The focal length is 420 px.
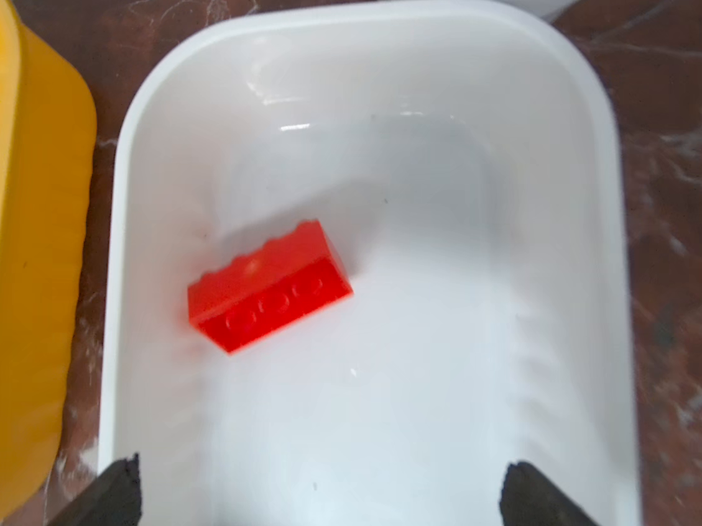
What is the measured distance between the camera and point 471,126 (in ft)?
0.617

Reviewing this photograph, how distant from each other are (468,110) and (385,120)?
0.036 metres

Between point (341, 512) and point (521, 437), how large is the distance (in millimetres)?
84

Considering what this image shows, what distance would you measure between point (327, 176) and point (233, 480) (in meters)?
0.139

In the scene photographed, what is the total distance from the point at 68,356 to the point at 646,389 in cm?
26.3

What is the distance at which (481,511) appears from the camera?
18.9 cm

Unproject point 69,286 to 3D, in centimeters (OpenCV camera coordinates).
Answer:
(-13.8, 1.1, 19.6)

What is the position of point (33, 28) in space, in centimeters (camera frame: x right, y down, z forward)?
(-18.3, -12.7, 22.1)

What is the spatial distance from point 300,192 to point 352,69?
59 millimetres

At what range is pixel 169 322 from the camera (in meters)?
0.165

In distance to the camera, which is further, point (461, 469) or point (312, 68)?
point (461, 469)

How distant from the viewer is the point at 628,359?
126 millimetres

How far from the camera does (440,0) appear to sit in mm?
135

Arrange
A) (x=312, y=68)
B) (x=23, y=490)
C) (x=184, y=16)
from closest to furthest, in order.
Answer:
1. (x=312, y=68)
2. (x=23, y=490)
3. (x=184, y=16)

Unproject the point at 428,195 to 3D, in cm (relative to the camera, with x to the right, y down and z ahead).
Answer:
(3.4, -2.9, 19.5)

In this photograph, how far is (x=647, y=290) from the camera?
0.622ft

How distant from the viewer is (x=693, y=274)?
0.619 ft

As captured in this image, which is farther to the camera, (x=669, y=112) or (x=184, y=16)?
(x=184, y=16)

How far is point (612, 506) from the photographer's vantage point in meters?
0.127

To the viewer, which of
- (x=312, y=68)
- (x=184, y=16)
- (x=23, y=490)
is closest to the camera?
(x=312, y=68)

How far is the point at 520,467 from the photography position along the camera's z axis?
0.091 metres

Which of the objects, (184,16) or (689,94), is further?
(184,16)

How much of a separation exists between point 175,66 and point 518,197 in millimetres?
144
